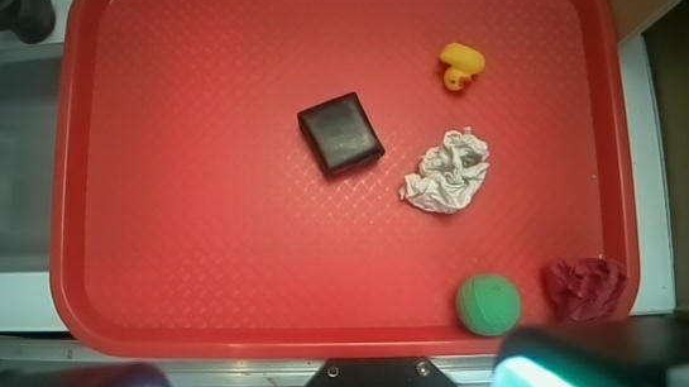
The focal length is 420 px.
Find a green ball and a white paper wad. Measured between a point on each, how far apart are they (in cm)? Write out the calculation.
Green ball: pixel (488, 306), depth ≈ 28.1 cm
White paper wad: pixel (448, 171), depth ≈ 30.8 cm
Difference across the image ≈ 9.8 cm
Depth difference = 30.8 − 28.1 = 2.7 cm
Distance = √(difference across the image² + depth difference²) = √(9.8² + 2.7²) = 10.2 cm
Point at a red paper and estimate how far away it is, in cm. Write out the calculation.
Position in the image: (584, 288)
Edge pixels: (545, 289), (623, 289)
Size in the image = 623 − 545 = 78 px
True size ≈ 5.5 cm
Depth = focal length × true size ÷ size in the image = 420 × 5.5 ÷ 78 = 29.6 cm
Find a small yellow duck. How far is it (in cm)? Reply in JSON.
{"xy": [460, 65], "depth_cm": 30.9}
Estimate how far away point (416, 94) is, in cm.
31.9
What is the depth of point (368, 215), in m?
0.311
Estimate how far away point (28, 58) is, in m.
0.324
